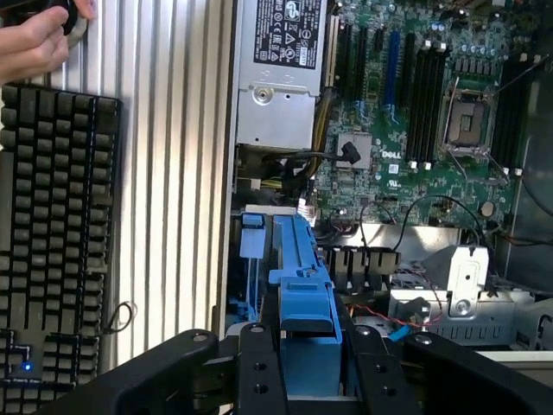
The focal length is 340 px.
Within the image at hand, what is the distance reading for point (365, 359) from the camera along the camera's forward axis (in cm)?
9.1

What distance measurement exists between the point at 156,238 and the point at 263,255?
0.670 ft

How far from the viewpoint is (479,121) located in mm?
457

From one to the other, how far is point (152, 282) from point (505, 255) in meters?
0.501

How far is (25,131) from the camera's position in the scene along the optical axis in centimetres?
37.8

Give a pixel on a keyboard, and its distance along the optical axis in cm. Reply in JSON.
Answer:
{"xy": [53, 241], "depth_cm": 39.6}

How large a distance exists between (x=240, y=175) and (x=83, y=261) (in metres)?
0.232

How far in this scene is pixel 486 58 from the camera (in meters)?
0.447

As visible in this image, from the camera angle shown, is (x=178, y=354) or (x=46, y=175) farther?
(x=46, y=175)

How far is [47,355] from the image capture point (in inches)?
16.27

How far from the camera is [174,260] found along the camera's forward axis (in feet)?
1.496

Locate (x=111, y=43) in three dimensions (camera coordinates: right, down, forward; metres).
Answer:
(-0.199, -0.203, 0.407)

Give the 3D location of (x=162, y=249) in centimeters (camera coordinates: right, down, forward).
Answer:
(-15.2, 5.1, 45.2)

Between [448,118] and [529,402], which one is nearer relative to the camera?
[529,402]

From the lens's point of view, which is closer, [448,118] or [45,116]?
[45,116]

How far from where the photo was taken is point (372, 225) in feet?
1.546

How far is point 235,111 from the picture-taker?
269mm

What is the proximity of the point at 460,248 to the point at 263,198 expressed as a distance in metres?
0.236
